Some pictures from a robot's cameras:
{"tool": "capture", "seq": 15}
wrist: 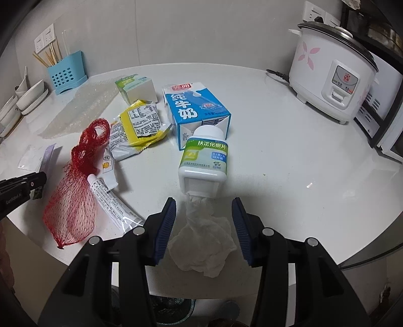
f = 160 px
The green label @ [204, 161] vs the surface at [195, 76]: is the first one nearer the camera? yes
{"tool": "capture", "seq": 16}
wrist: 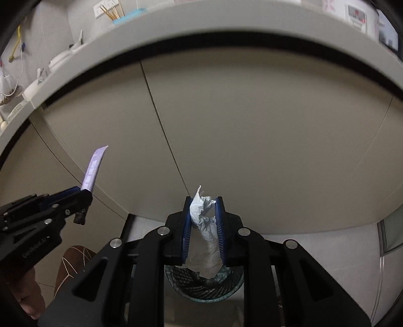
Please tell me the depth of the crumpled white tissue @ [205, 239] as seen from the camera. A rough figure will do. 11 cm
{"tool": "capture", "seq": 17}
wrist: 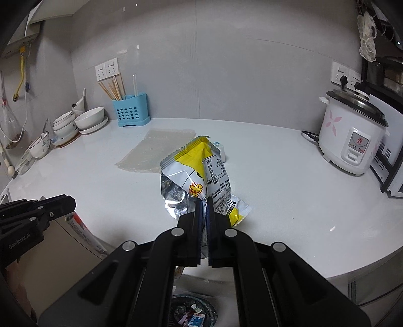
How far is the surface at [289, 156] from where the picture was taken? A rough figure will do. 41 cm
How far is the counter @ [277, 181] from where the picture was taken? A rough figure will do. 33 cm
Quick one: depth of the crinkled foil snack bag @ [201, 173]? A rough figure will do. 12 cm
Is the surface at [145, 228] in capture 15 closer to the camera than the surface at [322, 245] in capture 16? yes
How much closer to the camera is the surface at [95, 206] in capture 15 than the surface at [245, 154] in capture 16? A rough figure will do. 12 cm
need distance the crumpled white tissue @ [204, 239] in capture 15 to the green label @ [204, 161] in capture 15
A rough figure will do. 7 cm
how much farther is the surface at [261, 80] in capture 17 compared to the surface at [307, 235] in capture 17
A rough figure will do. 26 cm
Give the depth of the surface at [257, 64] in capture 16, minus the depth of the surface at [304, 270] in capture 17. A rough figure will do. 9 cm
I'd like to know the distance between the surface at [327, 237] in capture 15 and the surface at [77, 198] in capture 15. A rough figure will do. 29 cm
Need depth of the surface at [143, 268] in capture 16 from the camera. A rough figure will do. 5 cm
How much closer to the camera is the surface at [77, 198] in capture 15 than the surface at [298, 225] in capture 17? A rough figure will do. 10 cm
